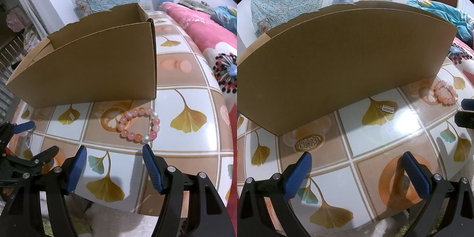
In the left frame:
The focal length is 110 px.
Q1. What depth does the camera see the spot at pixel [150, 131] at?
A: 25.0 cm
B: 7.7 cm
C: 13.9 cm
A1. C: 13.9 cm

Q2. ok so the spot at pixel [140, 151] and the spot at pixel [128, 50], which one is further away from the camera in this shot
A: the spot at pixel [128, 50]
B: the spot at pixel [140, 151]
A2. B: the spot at pixel [140, 151]

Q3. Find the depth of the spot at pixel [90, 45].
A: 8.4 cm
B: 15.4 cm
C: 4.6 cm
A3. A: 8.4 cm

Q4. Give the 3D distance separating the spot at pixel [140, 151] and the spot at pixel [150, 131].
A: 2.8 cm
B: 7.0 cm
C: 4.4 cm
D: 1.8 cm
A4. A: 2.8 cm

